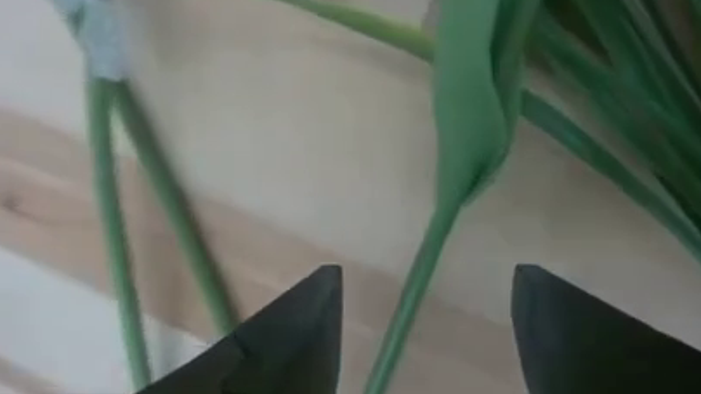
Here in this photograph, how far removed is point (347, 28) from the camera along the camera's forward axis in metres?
0.118

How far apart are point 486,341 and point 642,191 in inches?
1.82

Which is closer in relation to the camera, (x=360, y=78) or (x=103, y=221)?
(x=360, y=78)

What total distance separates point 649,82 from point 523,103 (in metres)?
0.023

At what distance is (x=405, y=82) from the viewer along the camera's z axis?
0.117 meters

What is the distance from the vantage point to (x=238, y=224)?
0.136 meters

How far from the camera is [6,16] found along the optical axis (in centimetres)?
14.2

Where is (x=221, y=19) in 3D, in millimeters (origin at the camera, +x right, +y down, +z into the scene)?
(-29, -39, 126)

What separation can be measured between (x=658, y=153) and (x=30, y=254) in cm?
15.7

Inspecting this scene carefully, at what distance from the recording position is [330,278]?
99mm

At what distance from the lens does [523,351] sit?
9.9 centimetres

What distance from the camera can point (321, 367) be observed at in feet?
0.279

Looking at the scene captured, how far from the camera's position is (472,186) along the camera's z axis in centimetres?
10.4

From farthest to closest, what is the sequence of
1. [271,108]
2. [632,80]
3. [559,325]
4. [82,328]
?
[82,328] > [271,108] > [632,80] > [559,325]

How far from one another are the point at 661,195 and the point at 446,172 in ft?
0.142

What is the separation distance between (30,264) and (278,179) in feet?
0.262

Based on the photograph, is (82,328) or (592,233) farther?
(82,328)

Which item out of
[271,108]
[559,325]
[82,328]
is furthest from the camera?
[82,328]

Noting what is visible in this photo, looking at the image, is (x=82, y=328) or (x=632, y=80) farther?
(x=82, y=328)

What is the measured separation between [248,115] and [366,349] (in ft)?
0.202

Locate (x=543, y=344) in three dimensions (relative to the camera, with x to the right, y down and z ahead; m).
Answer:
(0.031, 0.024, 0.090)

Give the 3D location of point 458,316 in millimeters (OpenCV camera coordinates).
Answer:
(25, 27, 126)

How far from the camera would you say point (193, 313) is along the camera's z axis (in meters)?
0.146
